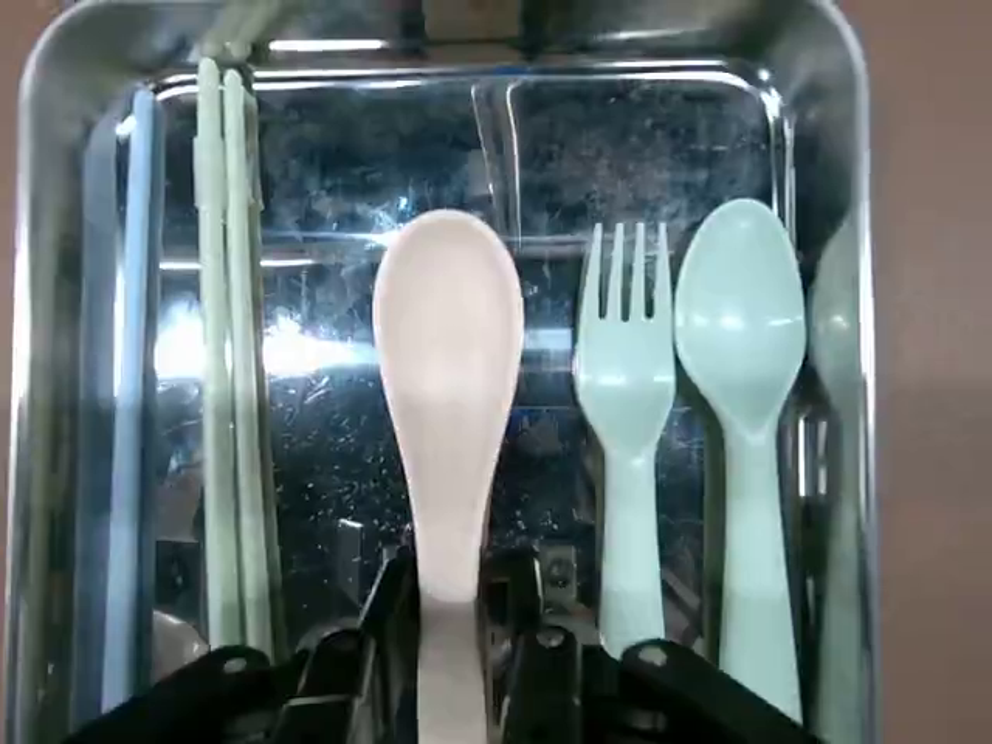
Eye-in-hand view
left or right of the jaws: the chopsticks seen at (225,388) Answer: left
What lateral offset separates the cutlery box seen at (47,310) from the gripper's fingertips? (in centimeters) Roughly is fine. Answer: left: 11 centimeters
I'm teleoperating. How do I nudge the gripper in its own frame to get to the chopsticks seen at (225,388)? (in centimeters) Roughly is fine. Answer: left: 7 centimeters, up: 5 centimeters, forward: 1 centimeter
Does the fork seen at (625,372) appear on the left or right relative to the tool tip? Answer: right
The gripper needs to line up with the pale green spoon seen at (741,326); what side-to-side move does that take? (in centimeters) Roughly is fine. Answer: right: 7 centimeters
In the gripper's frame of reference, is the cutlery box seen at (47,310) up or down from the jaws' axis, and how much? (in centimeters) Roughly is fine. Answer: up: 7 centimeters
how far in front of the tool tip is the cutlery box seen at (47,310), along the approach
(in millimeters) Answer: about 6 millimeters
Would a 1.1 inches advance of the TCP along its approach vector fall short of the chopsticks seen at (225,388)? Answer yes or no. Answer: no
